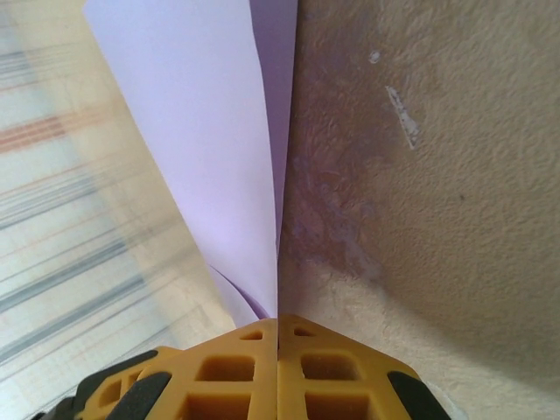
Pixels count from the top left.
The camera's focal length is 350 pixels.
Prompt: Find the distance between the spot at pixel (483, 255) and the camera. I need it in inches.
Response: I'd estimate 2.5 inches.

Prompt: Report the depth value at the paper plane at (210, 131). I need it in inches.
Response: Estimated at 4.5 inches.

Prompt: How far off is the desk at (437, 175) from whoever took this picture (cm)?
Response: Roughly 6.4 centimetres from the viewpoint.

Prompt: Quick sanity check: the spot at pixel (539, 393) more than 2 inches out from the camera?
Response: Yes.

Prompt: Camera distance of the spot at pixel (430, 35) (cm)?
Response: It's roughly 5.4 centimetres from the lens.

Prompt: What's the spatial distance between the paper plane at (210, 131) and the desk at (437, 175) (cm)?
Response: About 7.6 centimetres apart.

